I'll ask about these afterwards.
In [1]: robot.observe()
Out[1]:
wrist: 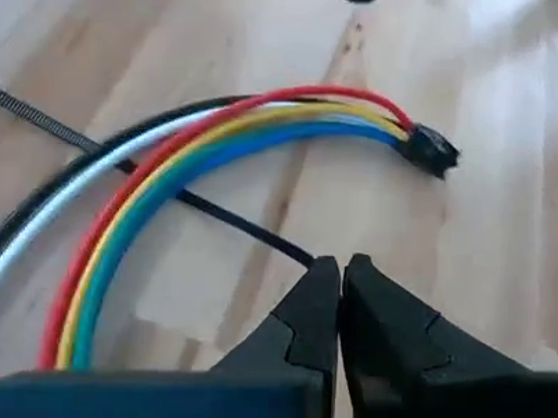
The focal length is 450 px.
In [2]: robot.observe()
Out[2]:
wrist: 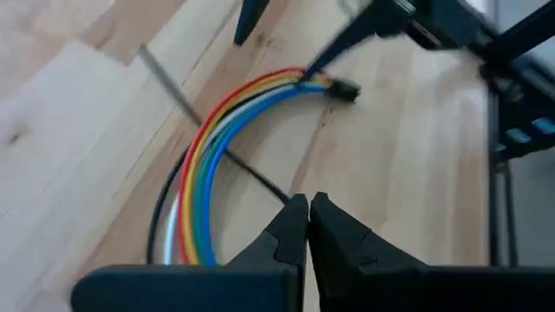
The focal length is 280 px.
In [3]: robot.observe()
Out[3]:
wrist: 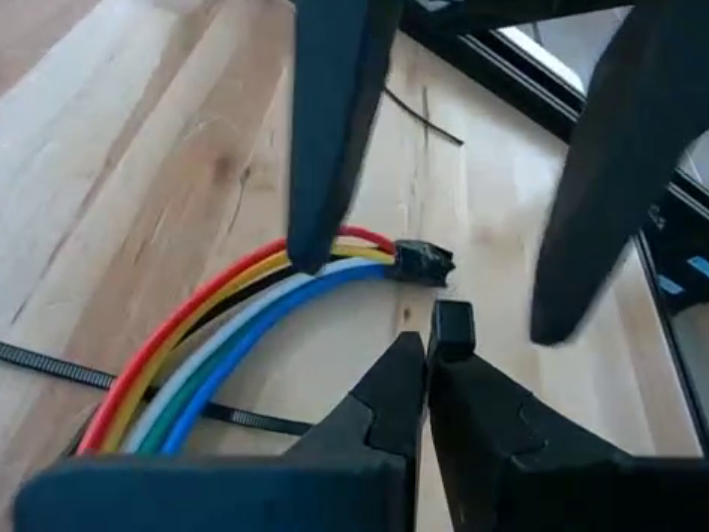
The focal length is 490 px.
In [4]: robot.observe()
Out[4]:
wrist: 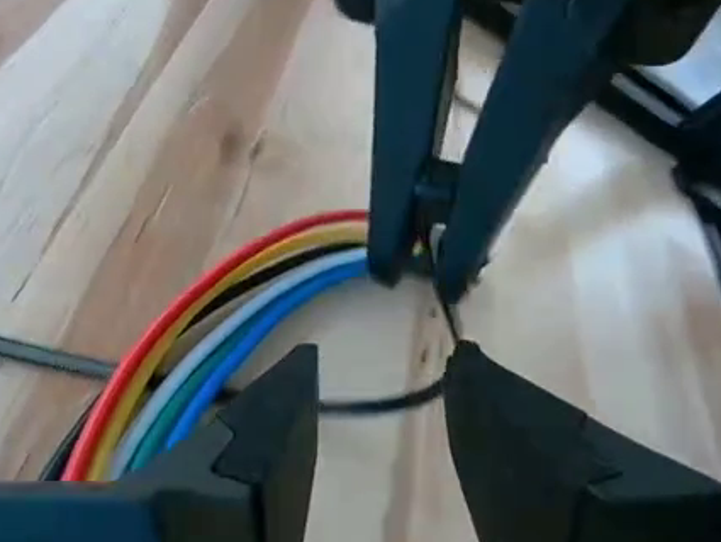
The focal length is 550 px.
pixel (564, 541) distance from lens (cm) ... 6.3
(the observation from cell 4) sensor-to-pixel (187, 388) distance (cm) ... 14.2
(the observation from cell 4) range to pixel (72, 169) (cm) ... 17.0
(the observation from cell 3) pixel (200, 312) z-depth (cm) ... 16.4
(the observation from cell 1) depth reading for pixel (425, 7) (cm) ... 30.0
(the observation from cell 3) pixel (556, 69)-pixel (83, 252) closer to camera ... pixel (83, 252)
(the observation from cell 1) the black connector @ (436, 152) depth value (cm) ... 24.0
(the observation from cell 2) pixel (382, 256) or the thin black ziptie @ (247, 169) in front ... pixel (382, 256)
